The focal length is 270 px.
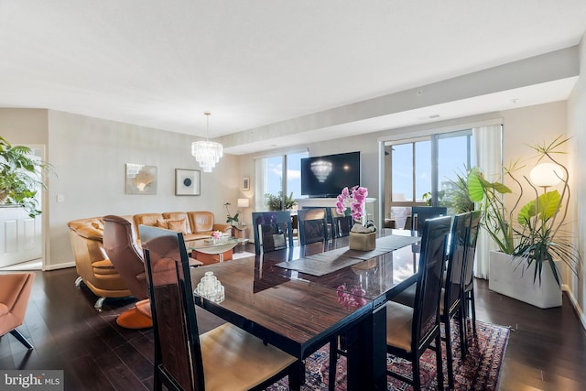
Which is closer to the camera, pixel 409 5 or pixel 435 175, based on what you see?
pixel 409 5

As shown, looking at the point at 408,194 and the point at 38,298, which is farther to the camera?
the point at 408,194

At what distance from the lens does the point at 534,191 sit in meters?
3.46

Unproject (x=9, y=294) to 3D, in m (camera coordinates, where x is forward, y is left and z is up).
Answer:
(2.07, 2.15, -0.75)

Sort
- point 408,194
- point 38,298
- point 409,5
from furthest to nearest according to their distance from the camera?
point 408,194, point 38,298, point 409,5

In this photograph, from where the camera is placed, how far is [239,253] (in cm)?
570

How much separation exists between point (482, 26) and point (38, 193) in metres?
6.47

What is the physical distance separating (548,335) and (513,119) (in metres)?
2.65

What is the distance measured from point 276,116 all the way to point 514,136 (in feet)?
11.7

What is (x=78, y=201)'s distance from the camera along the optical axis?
479cm

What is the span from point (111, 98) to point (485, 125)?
5355 mm

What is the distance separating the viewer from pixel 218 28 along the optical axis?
2344 mm

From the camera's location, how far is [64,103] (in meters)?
4.22

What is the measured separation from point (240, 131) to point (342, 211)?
446cm

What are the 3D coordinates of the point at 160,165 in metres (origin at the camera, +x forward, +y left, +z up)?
(5.92, 2.87, 0.66)

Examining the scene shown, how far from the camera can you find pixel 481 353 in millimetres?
2010

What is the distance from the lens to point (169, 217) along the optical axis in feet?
18.6

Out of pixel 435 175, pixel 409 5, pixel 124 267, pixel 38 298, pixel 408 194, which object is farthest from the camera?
pixel 408 194

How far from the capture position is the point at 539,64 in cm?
281

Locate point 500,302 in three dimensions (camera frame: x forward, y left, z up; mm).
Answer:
(2975, -2264, -1169)

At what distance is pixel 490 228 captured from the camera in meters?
3.69

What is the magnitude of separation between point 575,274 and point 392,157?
305cm

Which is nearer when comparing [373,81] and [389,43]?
[389,43]
